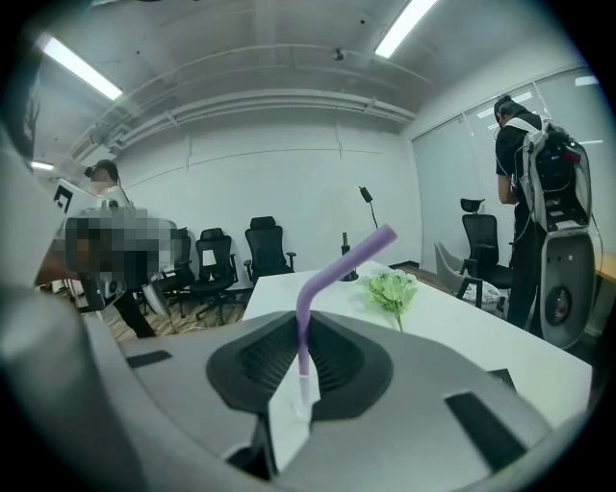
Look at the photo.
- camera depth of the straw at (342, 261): 0.08 meters.
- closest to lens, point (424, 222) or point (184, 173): Point (184, 173).
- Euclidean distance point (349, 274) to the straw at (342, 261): 0.53 meters.
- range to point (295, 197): 2.14 meters.
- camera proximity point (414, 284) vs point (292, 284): Point (414, 284).
